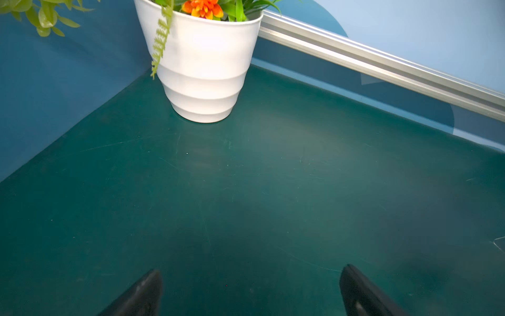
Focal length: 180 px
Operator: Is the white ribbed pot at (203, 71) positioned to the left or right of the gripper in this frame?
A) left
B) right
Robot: A
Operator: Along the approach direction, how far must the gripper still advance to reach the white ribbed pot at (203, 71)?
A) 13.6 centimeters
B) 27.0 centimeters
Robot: A
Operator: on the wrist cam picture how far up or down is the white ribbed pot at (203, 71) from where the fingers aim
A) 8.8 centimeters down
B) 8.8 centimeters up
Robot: B
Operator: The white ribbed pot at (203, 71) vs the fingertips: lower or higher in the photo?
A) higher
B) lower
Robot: A
